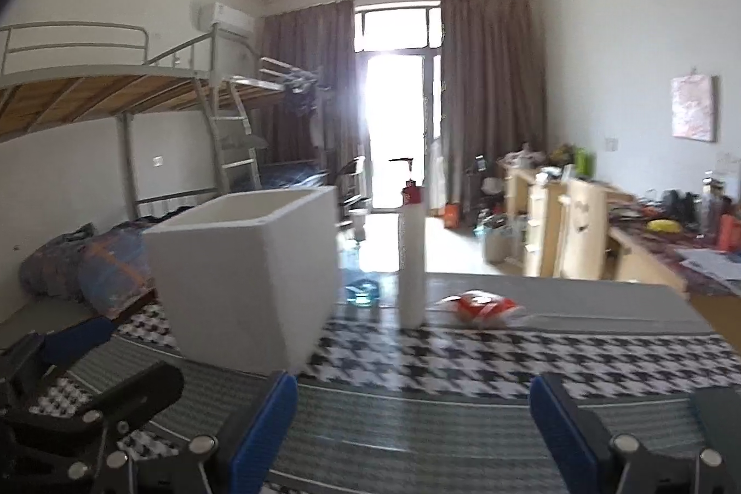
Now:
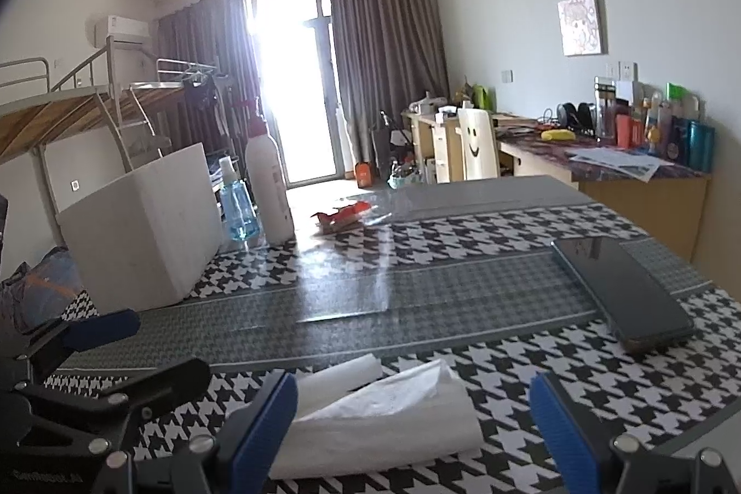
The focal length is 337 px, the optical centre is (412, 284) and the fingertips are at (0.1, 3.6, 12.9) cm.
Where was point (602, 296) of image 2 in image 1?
[726, 460]
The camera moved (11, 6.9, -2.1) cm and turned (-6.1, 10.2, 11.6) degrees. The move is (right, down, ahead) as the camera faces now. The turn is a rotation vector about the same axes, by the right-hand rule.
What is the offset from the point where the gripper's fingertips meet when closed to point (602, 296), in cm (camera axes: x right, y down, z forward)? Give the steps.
In image 1: (726, 460)
Lens distortion: too large to triangulate
Depth ~ 23.5 cm
Right of the camera ~ 14.9 cm
Down from the camera ~ 0.9 cm
From the fingertips = (right, down, depth) - fingertips = (14.9, 0.9, 23.5) - (0.1, 3.6, 12.9) = (14.8, -2.7, 10.6) cm
Would closing now pinch that exact spot? no
